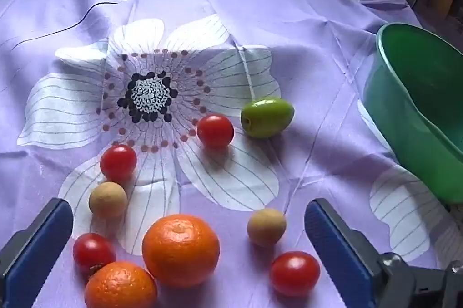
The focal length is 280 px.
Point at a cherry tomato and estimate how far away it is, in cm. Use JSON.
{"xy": [295, 270], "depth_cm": 13.7}
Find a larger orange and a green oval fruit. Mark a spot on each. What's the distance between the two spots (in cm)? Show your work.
Larger orange: at (179, 248), depth ≈ 13.7 cm
Green oval fruit: at (265, 117), depth ≈ 21.2 cm
Difference across the image ≈ 9.5 cm
Depth difference = 21.2 - 13.7 = 7.5 cm
Straight-line distance = sqrt(difference across the image^2 + depth difference^2) = sqrt(9.5^2 + 7.5^2) = 12.1 cm
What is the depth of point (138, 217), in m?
0.184
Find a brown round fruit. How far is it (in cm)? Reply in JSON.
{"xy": [265, 227], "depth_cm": 15.9}
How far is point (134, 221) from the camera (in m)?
0.182
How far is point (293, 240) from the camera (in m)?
0.172
